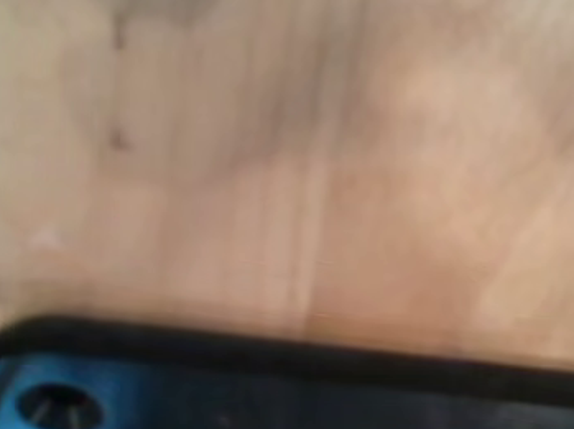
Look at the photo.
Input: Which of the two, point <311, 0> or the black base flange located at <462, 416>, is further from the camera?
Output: the black base flange located at <462, 416>
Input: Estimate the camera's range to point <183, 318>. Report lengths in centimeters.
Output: 13.9 cm
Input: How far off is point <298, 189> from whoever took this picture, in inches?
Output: 4.8 in
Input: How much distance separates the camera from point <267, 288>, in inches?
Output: 5.3 in
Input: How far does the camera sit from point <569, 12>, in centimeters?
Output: 10.3 cm
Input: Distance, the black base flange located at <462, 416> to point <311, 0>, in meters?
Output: 0.066 m
